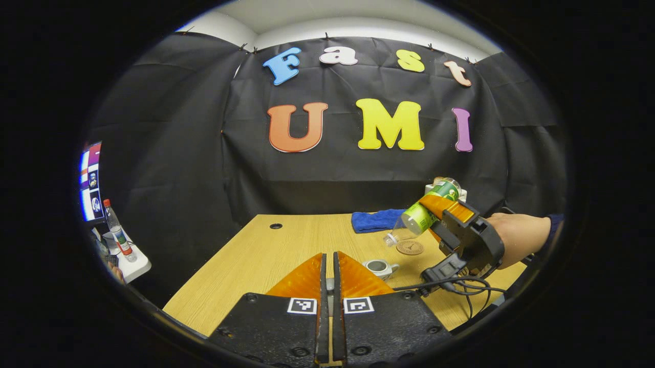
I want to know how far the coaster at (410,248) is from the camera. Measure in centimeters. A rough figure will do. roughly 40 cm
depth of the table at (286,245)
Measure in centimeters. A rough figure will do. roughly 46 cm
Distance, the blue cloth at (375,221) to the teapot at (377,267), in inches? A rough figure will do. roughly 12 in
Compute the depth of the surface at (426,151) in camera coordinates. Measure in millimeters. roughly 666 mm
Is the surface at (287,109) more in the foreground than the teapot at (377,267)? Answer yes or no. no
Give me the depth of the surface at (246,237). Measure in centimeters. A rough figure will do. roughly 50 cm
